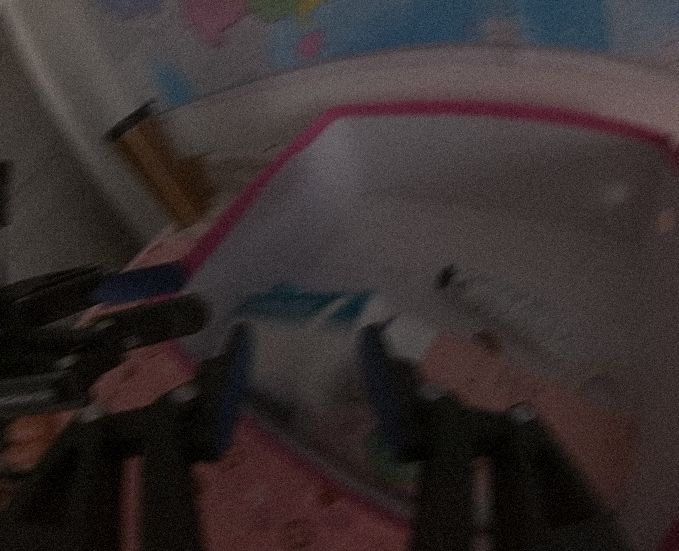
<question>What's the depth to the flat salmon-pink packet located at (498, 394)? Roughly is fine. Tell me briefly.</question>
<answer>Estimated at 12 cm.</answer>
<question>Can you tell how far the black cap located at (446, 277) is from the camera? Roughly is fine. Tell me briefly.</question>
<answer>Close to 22 cm.</answer>
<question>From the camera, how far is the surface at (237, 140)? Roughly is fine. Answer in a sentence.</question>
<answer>I'd say 44 cm.</answer>
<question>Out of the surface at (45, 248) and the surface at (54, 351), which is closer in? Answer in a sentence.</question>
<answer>The surface at (54, 351) is in front.</answer>
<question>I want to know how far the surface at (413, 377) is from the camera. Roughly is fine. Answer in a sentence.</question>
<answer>It's roughly 9 cm from the lens.</answer>
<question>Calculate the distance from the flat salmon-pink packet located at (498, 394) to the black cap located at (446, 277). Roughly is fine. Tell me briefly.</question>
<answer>11 cm or so.</answer>
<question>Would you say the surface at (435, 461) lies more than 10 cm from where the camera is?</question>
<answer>no</answer>
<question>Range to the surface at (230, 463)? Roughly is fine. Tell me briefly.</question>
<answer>19 cm from the camera.</answer>
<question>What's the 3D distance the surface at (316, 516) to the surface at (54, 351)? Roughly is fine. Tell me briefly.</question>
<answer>~17 cm</answer>
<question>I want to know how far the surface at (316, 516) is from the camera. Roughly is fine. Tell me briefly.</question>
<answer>Depth: 16 cm.</answer>
